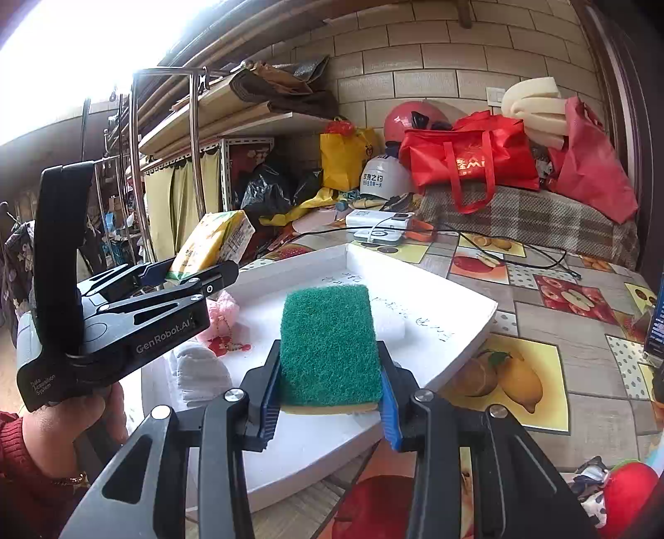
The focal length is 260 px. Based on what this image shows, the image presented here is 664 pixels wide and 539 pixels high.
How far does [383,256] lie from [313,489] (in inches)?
11.48

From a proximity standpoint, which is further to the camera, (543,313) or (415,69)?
(415,69)

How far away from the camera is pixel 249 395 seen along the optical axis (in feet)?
0.254

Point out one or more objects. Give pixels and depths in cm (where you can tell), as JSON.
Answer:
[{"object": "table", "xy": [581, 344]}, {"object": "red ball", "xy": [626, 489]}, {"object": "sponge", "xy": [329, 344], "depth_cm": 10.7}, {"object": "pack", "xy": [213, 243], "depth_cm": 18.1}]

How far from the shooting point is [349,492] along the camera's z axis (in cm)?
11.8

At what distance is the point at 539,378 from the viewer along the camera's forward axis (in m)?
0.168

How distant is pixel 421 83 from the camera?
775 millimetres

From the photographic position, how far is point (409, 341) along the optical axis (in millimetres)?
243

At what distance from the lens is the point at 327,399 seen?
9.2cm

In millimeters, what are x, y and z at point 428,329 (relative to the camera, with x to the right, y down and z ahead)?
(106, 51, 256)

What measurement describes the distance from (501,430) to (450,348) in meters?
0.187

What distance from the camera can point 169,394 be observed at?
0.182m

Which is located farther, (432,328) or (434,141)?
(434,141)

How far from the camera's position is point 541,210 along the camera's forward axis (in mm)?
492

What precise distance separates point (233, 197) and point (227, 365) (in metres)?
0.938

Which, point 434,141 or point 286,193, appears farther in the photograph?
point 286,193

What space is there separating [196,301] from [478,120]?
2.711 feet

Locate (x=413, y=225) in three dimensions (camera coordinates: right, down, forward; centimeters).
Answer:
(19.3, -12.8, 55.4)
